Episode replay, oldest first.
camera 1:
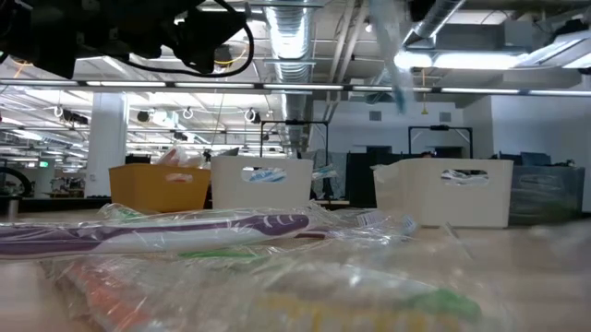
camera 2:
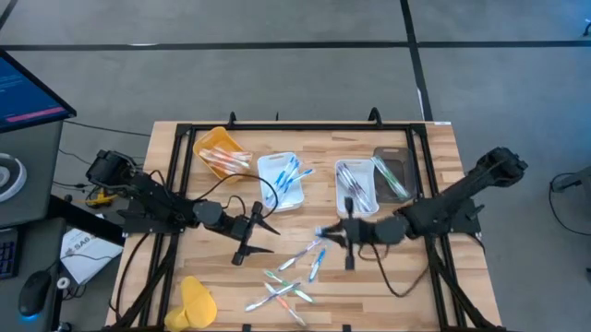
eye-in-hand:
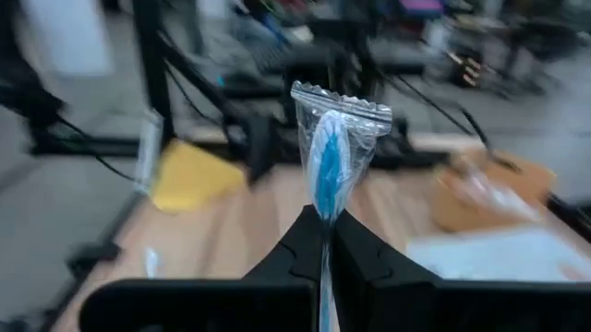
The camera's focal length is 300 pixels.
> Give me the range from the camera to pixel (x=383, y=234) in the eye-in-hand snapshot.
18.4 inches
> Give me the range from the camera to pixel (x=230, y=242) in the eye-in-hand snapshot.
17.0 inches
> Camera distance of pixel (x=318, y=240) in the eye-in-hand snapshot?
3.0 inches
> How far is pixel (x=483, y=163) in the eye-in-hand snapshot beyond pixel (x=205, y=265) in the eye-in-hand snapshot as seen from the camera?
7.0 inches
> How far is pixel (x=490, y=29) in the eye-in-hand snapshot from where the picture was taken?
155.5 inches
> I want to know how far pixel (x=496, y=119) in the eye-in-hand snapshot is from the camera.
131.5 inches
